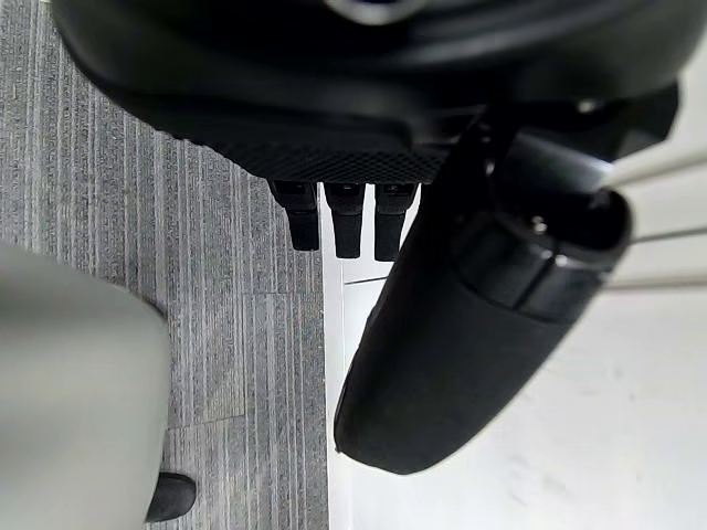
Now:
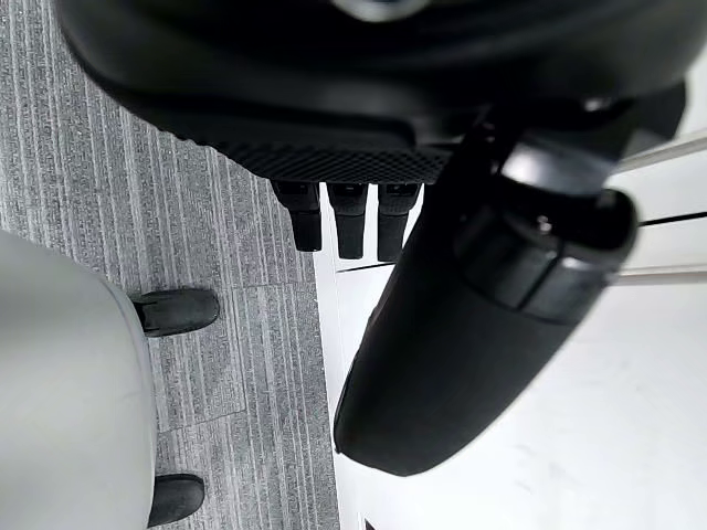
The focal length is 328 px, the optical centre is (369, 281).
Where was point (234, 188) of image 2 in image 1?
[253, 199]
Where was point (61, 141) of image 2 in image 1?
[96, 144]
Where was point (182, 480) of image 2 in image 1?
[176, 480]
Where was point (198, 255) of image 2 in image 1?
[213, 259]
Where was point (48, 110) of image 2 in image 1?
[87, 115]
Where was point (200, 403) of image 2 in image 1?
[200, 404]
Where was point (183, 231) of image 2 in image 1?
[202, 235]
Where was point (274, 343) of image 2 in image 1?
[278, 351]
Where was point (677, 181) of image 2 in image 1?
[664, 201]
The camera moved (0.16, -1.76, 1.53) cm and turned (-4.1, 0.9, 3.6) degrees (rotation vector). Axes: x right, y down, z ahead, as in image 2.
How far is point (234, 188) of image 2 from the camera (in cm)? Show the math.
Match in image 1: (253, 199)
Lens distortion: small
With the camera's turn undone = (253, 199) rotated by (4.1, -0.9, -3.6) degrees = (239, 181)
Shift in y = 181 - 188 = -7 px, too small to triangulate
Estimated depth ≈ 56.9 cm
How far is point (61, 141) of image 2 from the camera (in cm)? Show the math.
Match in image 1: (96, 144)
Lens distortion: small
With the camera's turn undone = (96, 144) rotated by (4.1, -0.9, -3.6) degrees = (69, 132)
Shift in y = 132 - 141 = -9 px, too small to triangulate
Estimated depth ≈ 45.8 cm
